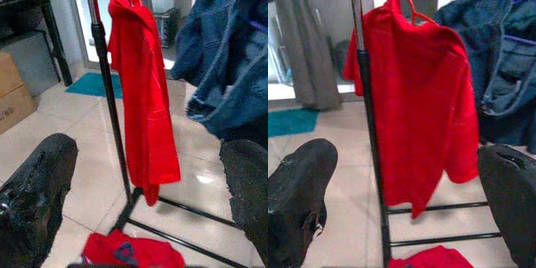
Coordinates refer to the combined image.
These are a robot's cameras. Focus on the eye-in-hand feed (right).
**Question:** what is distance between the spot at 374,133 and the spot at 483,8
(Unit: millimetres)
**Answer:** 374 mm

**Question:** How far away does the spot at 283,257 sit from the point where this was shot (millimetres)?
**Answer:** 62 mm

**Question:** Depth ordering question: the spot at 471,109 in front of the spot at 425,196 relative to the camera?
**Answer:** yes

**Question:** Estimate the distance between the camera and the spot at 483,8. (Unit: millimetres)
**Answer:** 481 mm

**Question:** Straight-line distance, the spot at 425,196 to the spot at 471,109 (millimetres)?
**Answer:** 351 mm

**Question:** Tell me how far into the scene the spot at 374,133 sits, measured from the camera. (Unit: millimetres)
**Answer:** 591 mm

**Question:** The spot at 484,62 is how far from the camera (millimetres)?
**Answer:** 519 mm

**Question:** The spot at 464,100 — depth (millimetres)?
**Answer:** 436 mm

